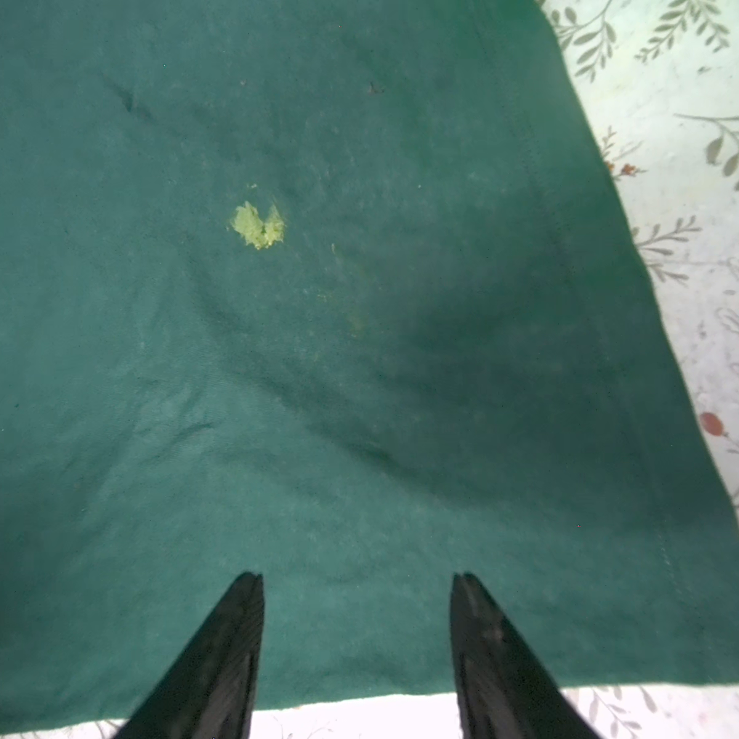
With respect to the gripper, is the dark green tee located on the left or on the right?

My answer: left.

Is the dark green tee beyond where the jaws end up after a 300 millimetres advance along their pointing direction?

No

